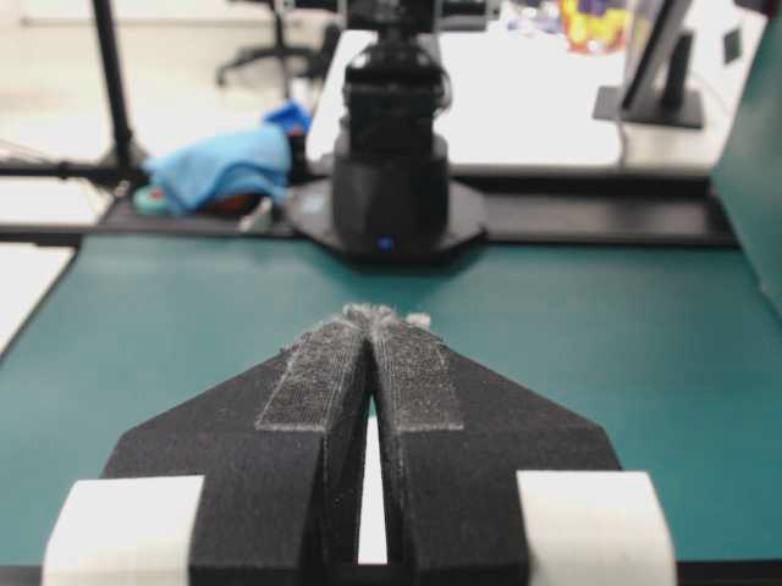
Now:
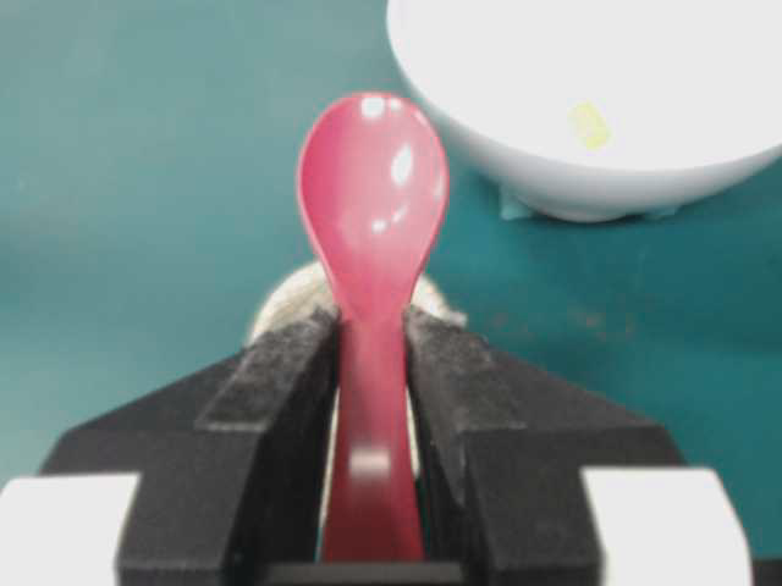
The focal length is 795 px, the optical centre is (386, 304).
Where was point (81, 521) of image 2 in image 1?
on the gripper
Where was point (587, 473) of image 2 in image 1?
on the gripper
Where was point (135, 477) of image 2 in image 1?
on the gripper
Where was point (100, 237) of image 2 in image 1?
out of view
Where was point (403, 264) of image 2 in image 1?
out of view
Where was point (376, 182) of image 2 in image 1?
out of view
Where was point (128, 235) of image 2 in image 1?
out of view
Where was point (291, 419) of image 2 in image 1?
on the gripper
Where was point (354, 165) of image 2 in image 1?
out of view
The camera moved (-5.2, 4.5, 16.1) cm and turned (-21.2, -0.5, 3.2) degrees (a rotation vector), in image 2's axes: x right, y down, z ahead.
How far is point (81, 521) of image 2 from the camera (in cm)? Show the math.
In image 1: it moves with the camera, so can't triangulate
Estimated depth ≈ 7.6 cm
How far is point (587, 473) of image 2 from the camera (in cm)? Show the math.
In image 1: it moves with the camera, so can't triangulate
Estimated depth ≈ 8.0 cm
